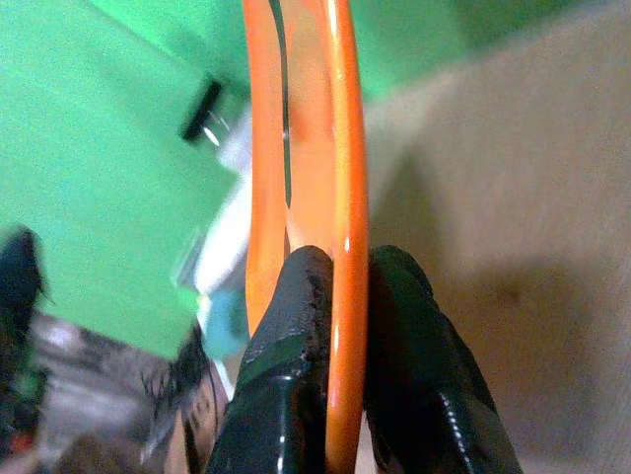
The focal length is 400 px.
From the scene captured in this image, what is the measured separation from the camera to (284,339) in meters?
0.063

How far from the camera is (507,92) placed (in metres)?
0.248

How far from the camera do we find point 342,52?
0.063m

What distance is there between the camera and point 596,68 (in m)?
0.198

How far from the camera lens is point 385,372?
6.3cm

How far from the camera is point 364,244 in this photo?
61mm

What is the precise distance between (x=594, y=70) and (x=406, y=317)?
206mm

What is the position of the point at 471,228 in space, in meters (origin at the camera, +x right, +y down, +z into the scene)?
(0.088, -0.002, 0.223)

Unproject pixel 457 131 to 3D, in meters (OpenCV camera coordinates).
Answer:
(0.098, -0.069, 0.272)

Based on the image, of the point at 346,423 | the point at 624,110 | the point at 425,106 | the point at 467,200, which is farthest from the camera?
the point at 425,106

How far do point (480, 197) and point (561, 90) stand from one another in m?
0.069

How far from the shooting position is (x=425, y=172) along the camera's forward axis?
28.5cm

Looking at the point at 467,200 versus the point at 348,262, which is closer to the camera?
the point at 348,262

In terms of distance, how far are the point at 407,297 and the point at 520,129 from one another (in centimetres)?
19.8

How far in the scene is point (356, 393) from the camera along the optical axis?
56 mm

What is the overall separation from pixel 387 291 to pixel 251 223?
164 millimetres

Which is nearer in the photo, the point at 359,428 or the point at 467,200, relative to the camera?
the point at 359,428

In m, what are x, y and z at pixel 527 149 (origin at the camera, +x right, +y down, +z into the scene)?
(0.115, -0.045, 0.214)

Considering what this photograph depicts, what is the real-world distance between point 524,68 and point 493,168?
6.9 centimetres

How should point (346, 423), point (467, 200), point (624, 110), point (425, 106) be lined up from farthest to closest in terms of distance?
1. point (425, 106)
2. point (467, 200)
3. point (624, 110)
4. point (346, 423)

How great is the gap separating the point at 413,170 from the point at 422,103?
69 mm

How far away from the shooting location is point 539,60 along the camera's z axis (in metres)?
0.233

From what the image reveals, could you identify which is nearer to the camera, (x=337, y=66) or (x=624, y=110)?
(x=337, y=66)
